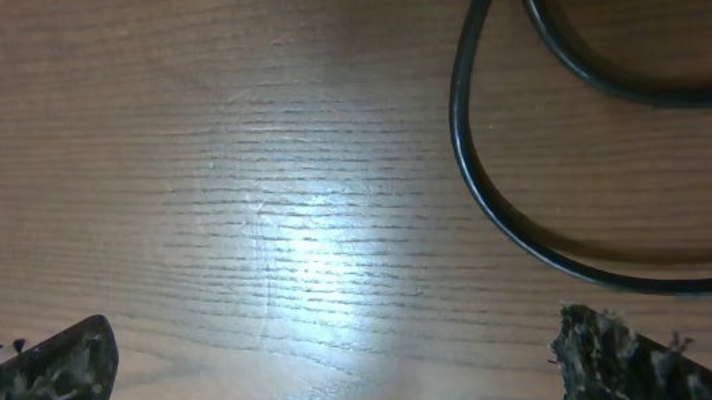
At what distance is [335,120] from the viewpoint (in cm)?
16.3

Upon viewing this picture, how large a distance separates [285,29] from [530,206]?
0.109m

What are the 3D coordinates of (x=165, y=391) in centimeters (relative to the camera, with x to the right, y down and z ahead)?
(-10.5, 10.6, 23.3)

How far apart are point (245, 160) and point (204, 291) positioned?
0.234ft

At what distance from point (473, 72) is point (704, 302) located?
0.123m

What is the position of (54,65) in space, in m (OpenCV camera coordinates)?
(-0.122, -0.055, 0.168)

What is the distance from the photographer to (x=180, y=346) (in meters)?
0.218

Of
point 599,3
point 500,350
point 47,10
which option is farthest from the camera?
point 500,350

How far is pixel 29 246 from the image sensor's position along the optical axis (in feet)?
0.678

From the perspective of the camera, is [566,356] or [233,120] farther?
[233,120]

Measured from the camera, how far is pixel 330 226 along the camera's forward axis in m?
0.180

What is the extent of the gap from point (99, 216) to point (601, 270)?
0.213 metres

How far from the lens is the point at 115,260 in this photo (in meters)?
0.203

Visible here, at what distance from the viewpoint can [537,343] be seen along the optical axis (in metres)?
0.189

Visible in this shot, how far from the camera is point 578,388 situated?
0.089 m

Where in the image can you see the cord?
[480,192]

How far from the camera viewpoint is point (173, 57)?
0.528 ft

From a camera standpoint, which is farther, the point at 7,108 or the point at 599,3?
the point at 7,108
